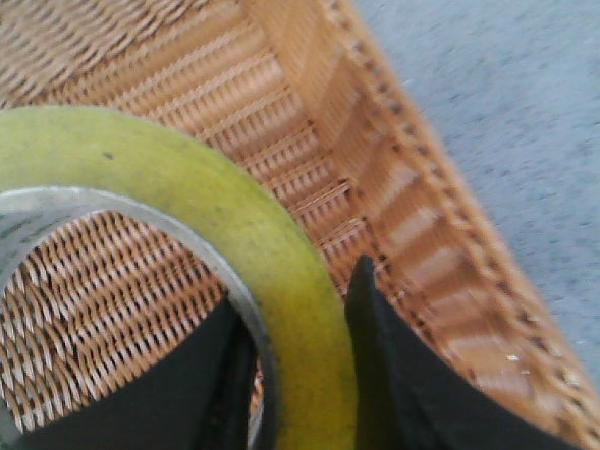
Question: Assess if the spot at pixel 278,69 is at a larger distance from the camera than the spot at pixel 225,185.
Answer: Yes.

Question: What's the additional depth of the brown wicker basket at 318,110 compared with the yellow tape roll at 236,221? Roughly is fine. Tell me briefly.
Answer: By about 0.17 metres.

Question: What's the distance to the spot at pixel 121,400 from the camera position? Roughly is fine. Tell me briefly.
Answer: About 0.07 metres.

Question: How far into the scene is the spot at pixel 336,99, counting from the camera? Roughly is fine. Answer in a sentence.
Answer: Its depth is about 0.24 metres.

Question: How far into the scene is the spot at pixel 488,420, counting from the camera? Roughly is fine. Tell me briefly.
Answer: Close to 0.07 metres.

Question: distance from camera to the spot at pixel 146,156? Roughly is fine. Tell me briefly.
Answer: Roughly 0.09 metres from the viewpoint.

